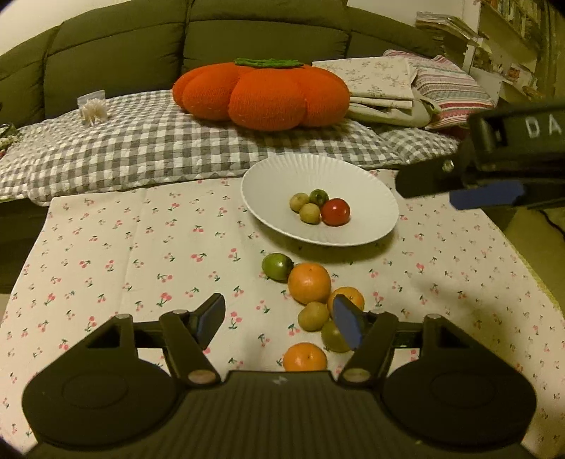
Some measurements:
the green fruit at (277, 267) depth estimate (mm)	258
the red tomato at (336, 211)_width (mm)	37
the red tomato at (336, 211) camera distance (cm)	32.1
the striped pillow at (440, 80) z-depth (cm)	55.6
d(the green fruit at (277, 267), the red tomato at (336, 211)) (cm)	11.4
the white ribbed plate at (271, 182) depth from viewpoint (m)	0.367
